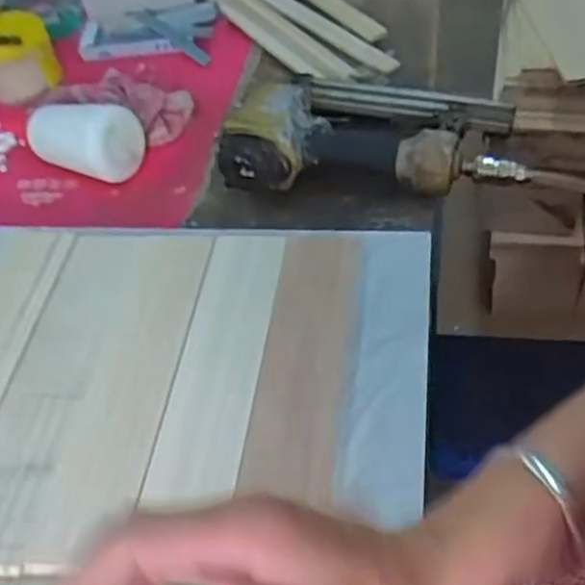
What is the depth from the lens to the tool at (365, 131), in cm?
62.4
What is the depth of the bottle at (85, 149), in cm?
64.6
